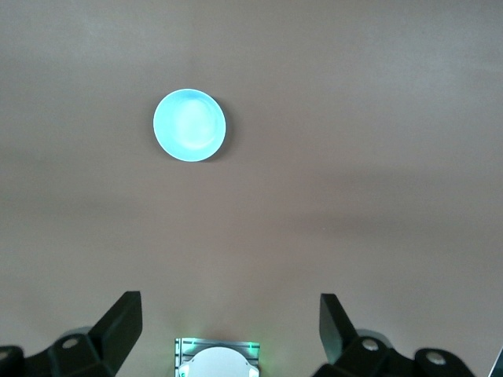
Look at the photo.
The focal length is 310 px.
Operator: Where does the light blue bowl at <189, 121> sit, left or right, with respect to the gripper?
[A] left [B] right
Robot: A
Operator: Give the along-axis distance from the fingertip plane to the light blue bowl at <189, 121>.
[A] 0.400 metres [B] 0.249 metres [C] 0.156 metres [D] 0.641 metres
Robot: A
